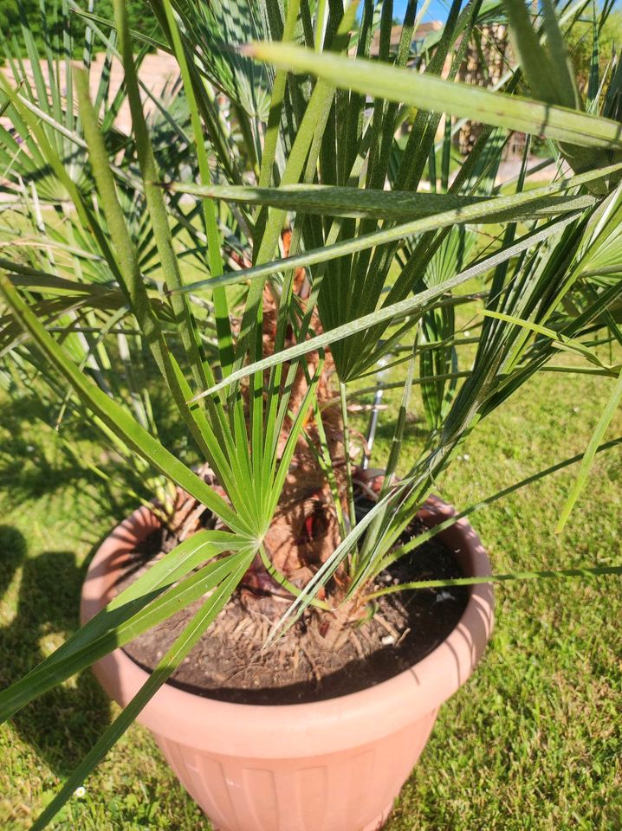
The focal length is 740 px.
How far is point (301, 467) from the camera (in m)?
1.099
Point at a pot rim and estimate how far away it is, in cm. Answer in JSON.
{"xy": [309, 715], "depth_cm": 82.9}
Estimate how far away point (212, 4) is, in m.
0.872
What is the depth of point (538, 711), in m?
1.233
